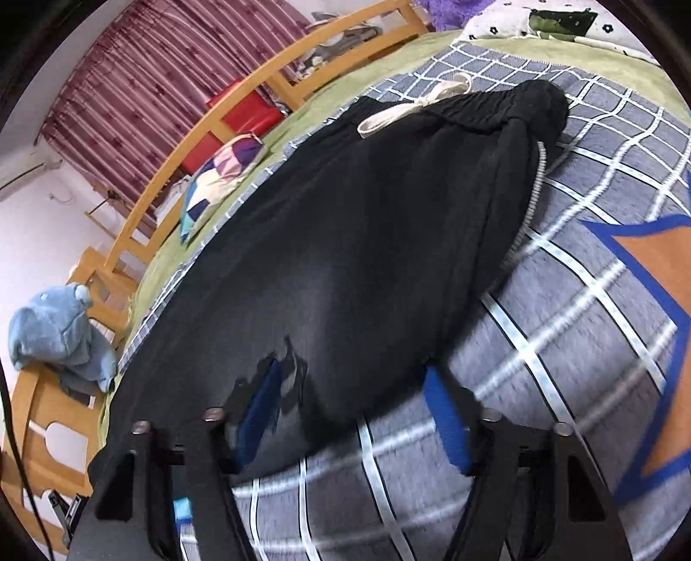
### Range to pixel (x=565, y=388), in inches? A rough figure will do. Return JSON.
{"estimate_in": 3}

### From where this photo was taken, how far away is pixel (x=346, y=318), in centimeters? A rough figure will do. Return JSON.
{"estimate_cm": 13}

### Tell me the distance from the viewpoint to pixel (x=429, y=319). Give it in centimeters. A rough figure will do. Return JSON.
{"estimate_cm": 11}

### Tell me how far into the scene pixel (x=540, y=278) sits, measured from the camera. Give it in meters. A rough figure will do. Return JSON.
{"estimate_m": 0.10}

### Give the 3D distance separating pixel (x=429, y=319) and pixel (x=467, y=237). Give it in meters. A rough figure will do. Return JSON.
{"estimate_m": 0.04}

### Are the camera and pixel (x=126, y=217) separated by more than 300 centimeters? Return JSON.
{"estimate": false}

